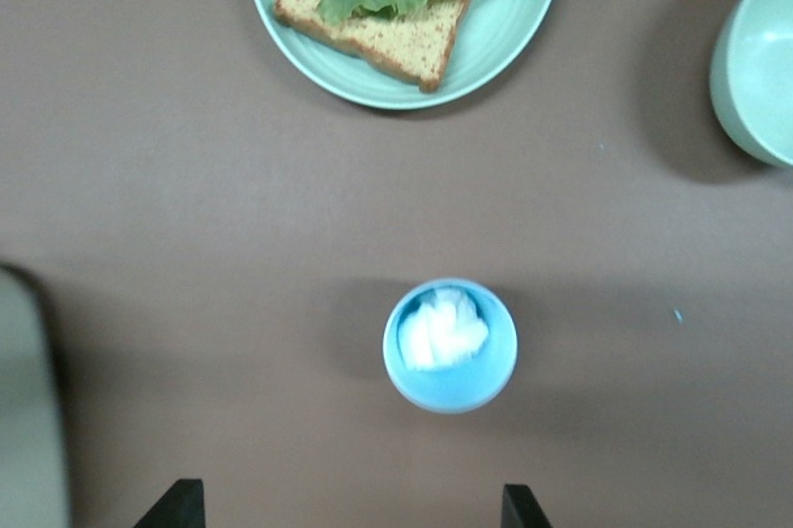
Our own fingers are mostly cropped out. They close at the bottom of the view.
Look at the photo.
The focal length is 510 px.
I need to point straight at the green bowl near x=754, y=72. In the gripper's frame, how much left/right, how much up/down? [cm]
right: 24.7 centimetres, then up: 20.6 centimetres
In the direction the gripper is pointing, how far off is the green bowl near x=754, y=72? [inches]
roughly 7.0 inches
